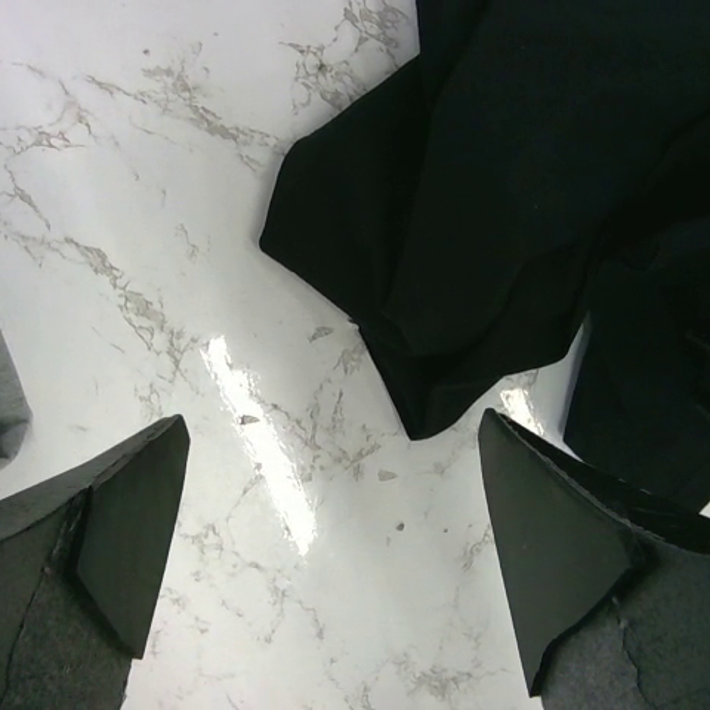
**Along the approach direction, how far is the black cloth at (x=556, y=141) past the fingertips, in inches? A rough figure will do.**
Roughly 6in.

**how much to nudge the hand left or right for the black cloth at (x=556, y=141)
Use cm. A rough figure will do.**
Something like 10cm to the right.

